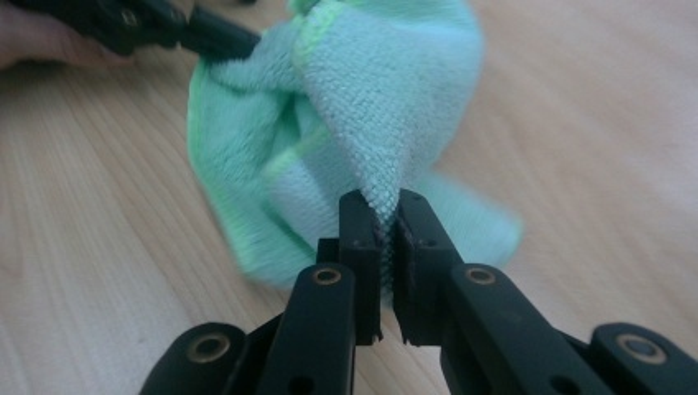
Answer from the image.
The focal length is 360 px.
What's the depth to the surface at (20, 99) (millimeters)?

217mm

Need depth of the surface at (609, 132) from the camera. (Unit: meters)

0.184m

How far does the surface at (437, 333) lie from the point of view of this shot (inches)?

3.1in

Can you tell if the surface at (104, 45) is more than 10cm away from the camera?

yes

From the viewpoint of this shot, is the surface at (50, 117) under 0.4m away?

yes

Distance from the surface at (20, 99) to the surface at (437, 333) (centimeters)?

27.5cm

